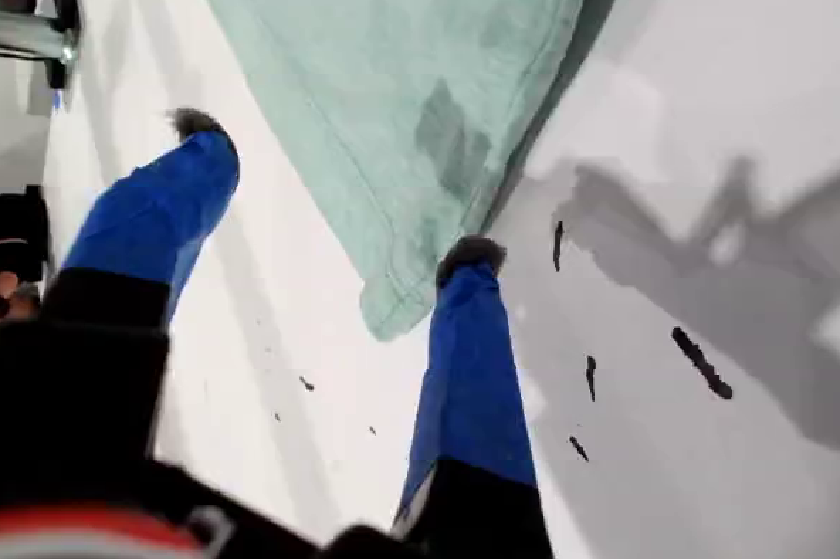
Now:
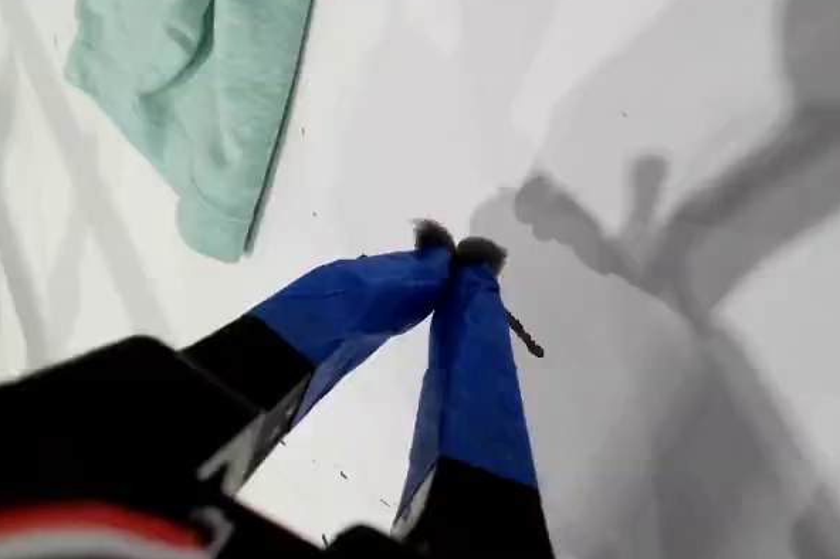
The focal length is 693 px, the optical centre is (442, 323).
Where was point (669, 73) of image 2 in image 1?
out of view
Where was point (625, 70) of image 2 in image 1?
out of view
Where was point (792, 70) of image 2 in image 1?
out of view
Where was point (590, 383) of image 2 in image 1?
[807, 477]
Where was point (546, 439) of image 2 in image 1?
[730, 530]
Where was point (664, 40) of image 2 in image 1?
out of view
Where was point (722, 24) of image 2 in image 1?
out of view
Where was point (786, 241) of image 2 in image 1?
out of view
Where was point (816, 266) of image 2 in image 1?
out of view
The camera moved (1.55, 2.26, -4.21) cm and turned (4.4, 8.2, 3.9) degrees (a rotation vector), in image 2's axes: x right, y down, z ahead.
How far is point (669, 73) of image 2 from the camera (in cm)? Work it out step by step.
Match in image 1: out of view, so can't triangulate
Depth by eye ≈ 16.7 cm
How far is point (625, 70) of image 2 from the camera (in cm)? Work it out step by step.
Match in image 1: out of view, so can't triangulate
Depth by eye ≈ 17.4 cm
